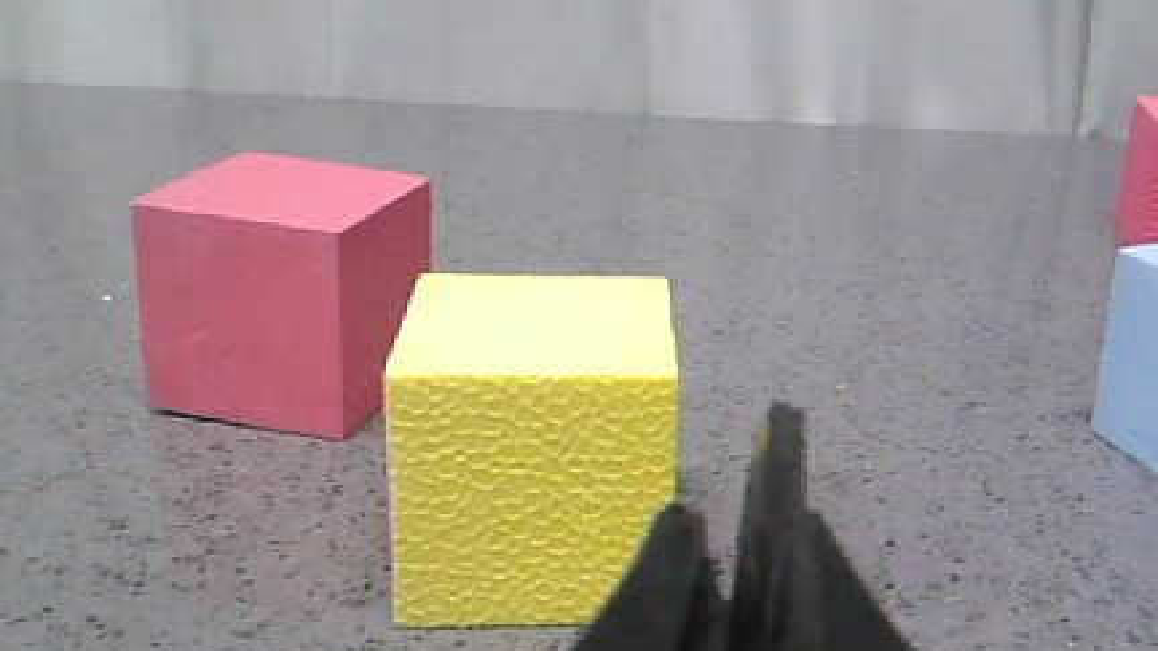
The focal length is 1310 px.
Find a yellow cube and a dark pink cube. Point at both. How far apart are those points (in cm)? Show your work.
Yellow cube: pixel (532, 384), depth: about 26.8 cm
Dark pink cube: pixel (282, 263), depth: about 35.1 cm
Offset across the image: about 8.4 cm
Depth offset = 35.1 - 26.8 = 8.3 cm
Straight-line distance = sqrt(offset across the image^2 + depth offset^2) = sqrt(8.4^2 + 8.3^2) = 11.8 cm
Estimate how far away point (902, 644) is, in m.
0.090
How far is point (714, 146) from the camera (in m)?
0.726
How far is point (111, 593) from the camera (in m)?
0.292
